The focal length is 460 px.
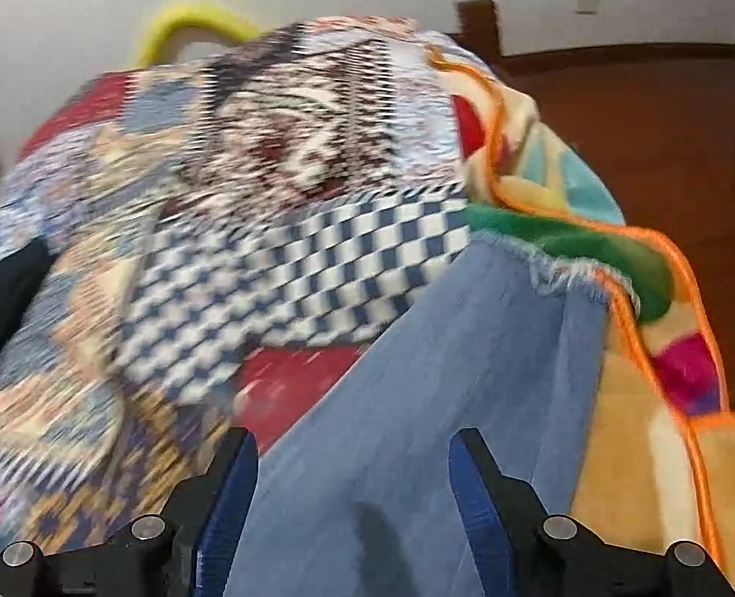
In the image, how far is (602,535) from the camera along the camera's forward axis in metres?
0.17

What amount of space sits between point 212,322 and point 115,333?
0.233 ft

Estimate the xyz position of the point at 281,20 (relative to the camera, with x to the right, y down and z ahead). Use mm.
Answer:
(-247, -843, 1182)

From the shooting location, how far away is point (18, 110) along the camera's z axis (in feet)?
3.74

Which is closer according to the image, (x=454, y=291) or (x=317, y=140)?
(x=454, y=291)

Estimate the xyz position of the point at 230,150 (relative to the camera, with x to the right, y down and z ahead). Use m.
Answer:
(-0.133, -0.148, 0.424)

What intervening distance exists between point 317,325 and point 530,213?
161 mm

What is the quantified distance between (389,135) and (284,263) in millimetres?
128

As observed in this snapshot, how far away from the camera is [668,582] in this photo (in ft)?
0.18

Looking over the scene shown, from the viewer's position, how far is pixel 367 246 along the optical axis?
30.3 centimetres

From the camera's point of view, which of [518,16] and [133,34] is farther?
[518,16]

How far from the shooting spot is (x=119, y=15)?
1030 mm

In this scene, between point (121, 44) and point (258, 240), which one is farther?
point (121, 44)

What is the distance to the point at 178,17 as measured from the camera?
1.09 metres

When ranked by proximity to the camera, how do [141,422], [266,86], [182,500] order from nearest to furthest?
[182,500] → [141,422] → [266,86]

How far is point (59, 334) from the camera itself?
292 millimetres

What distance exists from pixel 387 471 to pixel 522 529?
0.357 ft

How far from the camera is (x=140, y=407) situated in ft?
0.83

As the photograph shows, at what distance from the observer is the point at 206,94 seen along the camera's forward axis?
524mm

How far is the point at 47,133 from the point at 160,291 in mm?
503

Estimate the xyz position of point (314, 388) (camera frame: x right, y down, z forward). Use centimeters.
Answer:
(-3.1, 5.3, 26.5)

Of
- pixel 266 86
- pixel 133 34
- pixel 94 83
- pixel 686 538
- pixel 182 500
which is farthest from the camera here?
pixel 133 34

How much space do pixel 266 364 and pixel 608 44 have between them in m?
1.75
